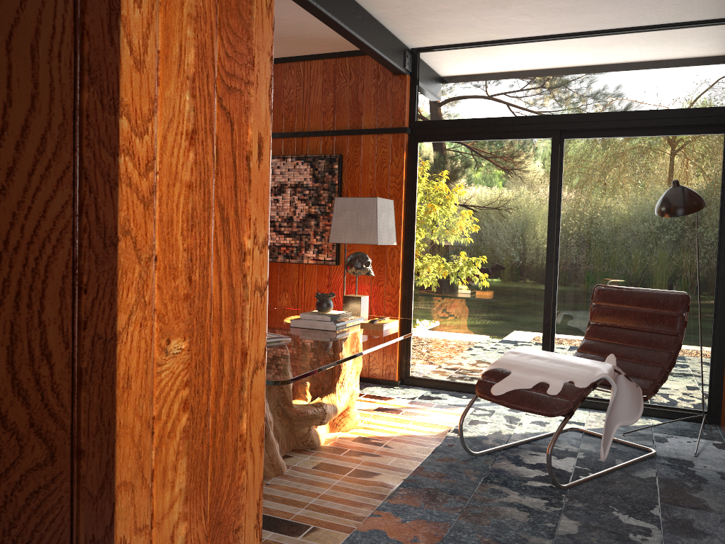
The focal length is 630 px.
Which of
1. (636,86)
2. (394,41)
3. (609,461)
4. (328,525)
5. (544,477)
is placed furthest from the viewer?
(394,41)

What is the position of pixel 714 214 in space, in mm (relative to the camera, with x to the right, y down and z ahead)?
(2269, -372, 4053)

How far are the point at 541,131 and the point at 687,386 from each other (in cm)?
198

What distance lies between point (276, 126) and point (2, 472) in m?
4.79

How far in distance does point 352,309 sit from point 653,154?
7.46 ft

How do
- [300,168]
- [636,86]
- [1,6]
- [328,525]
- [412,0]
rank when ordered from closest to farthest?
[1,6] → [328,525] → [412,0] → [636,86] → [300,168]

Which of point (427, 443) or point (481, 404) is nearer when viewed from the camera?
point (427, 443)

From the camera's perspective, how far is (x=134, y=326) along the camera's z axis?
763mm

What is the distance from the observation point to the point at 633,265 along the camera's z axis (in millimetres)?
4254

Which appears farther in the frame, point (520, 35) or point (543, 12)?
point (520, 35)

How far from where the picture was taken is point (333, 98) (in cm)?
496

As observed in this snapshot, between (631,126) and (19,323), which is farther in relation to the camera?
(631,126)

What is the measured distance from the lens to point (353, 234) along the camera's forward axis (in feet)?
12.1

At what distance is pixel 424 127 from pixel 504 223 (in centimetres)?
94

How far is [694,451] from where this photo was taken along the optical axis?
3496 millimetres

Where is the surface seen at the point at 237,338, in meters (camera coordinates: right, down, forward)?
(-0.19, 0.10, 0.97)

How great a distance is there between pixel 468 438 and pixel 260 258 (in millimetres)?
2866

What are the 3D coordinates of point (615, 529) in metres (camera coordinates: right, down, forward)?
(1.01, 1.03, 2.50)

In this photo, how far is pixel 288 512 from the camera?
2558 mm

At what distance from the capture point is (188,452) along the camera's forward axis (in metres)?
0.87

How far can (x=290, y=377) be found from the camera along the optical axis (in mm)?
2170

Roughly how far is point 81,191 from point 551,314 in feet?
13.5

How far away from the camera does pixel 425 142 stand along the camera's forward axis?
4751 mm
